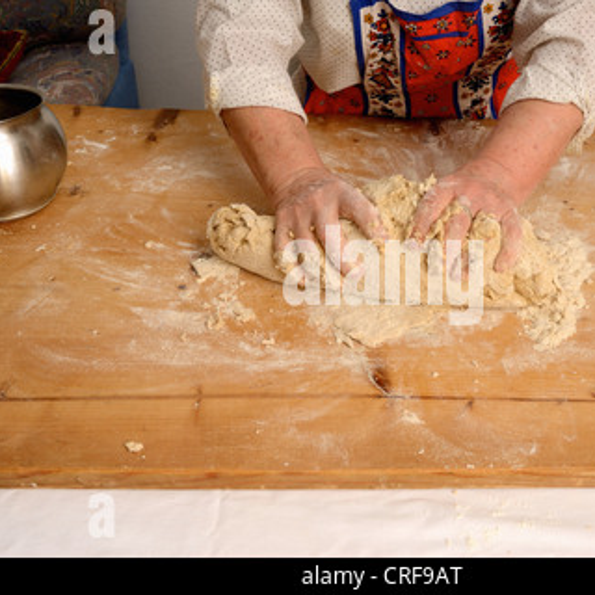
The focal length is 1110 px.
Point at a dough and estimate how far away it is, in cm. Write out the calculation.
Position in the image: (383, 322)
Edge pixels: (209, 237), (581, 289)
Apparent span = √((581 − 209)² + (289 − 237)²) = 376 px
True span ≈ 35.0 cm
Distance = focal length × true span ÷ apparent span = 1110 × 35.0 ÷ 376 = 103.3 cm
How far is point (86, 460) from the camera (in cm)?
87.7
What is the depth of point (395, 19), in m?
1.21
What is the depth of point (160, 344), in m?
0.98
